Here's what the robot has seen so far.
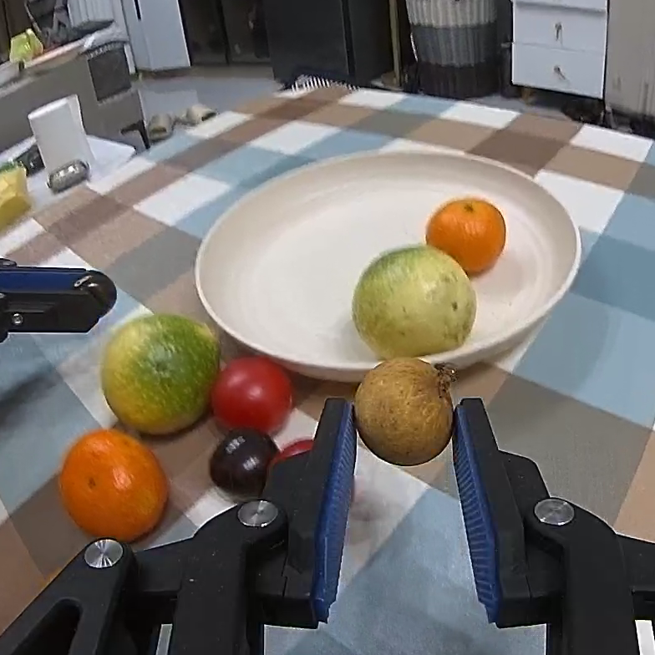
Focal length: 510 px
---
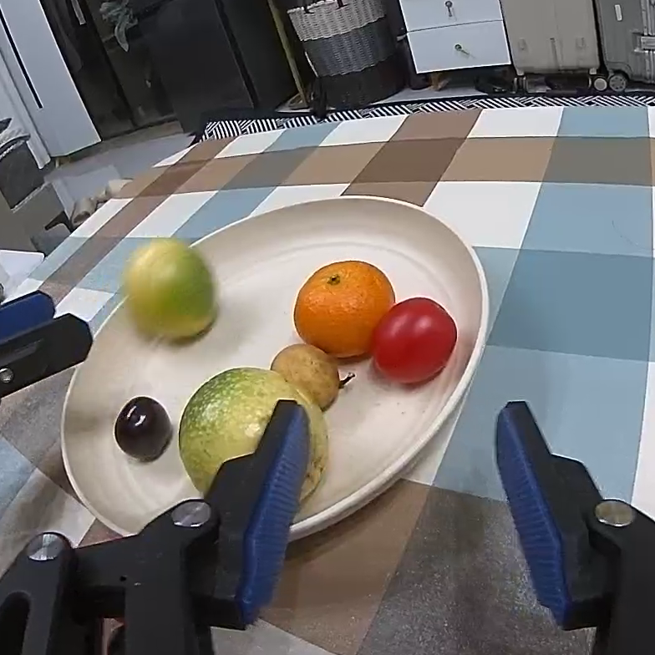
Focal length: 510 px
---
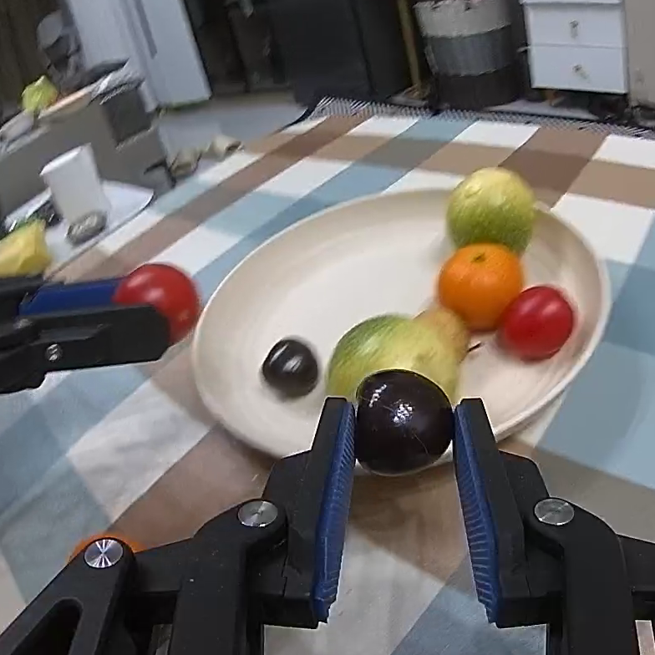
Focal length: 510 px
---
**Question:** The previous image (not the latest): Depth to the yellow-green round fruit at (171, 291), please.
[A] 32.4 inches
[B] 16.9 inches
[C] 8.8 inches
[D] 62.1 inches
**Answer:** [C]

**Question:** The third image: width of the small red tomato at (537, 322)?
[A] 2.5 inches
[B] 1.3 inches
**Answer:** [B]

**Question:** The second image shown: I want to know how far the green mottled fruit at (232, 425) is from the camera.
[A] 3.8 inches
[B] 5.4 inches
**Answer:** [B]

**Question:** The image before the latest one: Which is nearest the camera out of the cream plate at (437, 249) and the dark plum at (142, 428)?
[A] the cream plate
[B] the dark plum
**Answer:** [B]

